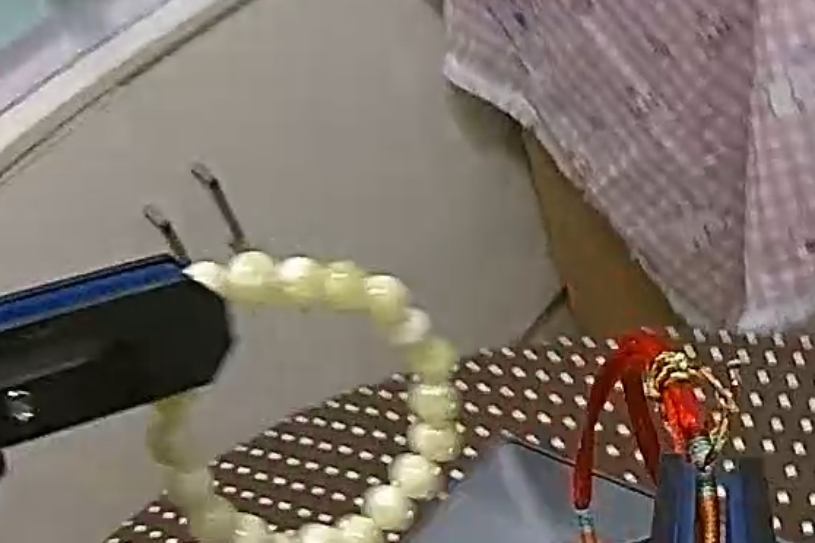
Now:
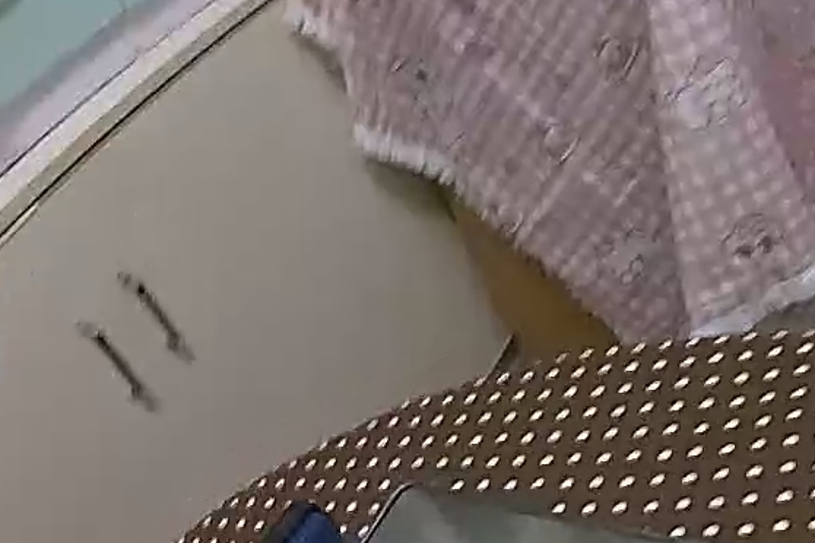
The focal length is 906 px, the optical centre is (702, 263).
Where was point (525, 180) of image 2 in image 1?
[606, 136]
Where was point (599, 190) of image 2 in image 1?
[677, 158]
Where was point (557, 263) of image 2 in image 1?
[623, 221]
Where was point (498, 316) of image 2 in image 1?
[553, 260]
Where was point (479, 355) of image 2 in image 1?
[530, 296]
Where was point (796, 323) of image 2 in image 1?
out of view
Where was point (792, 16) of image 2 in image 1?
out of view
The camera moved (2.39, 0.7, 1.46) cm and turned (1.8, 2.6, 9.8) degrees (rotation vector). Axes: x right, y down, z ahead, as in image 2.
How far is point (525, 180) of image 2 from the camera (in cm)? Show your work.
In image 1: (606, 136)
Lens distortion: small
Without the rotation = (606, 136) rotated by (-1.8, -2.6, -9.8) degrees = (547, 186)
Disparity in x = 547 − 525 = 22 px
Pixels from centre = 547 − 702 = -155 px
Depth = (focal length × move right − pixels from centre × move ahead) ÷ disparity = (906 × 2.39 − (-155) × 1.46) ÷ 22 = (2165.34 − (-226.3)) ÷ 22 = 2391.64 ÷ 22 = 108.7 cm
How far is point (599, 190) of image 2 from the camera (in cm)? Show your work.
In image 1: (677, 158)
Lens distortion: small
Without the rotation = (677, 158) rotated by (-1.8, -2.6, -9.8) degrees = (621, 196)
Disparity in x = 621 − 599 = 22 px
Pixels from centre = 621 − 702 = -81 px
Depth = (focal length × move right − pixels from centre × move ahead) ÷ disparity = (906 × 2.39 − (-81) × 1.46) ÷ 22 = (2165.34 − (-118.26)) ÷ 22 = 2283.6 ÷ 22 = 103.8 cm
